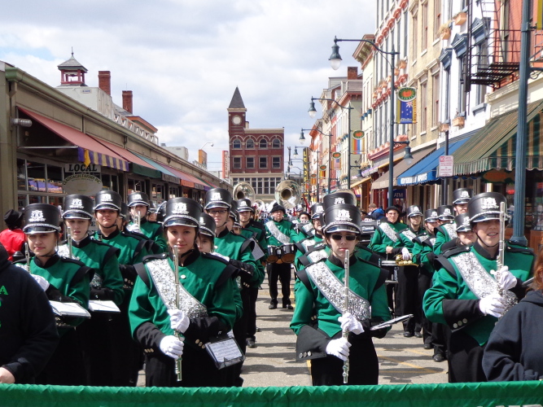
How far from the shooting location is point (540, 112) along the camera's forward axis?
1458 cm

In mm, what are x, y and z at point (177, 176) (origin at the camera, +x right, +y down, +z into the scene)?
(-3715, -1080, 22445)

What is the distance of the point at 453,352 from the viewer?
4.32 metres

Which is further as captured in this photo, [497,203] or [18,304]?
[497,203]

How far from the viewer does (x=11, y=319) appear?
10.1 ft

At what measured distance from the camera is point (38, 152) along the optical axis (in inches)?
440

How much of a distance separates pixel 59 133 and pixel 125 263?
16.4 ft

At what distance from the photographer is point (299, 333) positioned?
4.04 metres

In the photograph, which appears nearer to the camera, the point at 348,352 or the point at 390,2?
the point at 348,352

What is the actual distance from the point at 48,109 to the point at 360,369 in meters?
9.73

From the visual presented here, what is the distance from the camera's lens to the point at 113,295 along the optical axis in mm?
5082

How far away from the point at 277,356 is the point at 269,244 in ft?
13.0

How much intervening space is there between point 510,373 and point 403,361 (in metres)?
4.69

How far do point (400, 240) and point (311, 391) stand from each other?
25.1ft

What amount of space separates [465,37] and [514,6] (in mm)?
2732

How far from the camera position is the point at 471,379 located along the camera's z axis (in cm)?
418

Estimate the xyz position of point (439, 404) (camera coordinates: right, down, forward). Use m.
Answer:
(0.84, 1.01, 2.90)

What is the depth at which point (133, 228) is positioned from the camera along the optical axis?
27.9ft

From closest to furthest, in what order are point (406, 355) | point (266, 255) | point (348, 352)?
point (348, 352) → point (406, 355) → point (266, 255)

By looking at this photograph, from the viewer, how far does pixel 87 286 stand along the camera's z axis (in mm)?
4610

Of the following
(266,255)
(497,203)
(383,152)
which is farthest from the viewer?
(383,152)

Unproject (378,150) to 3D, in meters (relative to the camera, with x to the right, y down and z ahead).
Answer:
(6.47, -3.22, 34.66)

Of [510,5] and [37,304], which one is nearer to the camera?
[37,304]
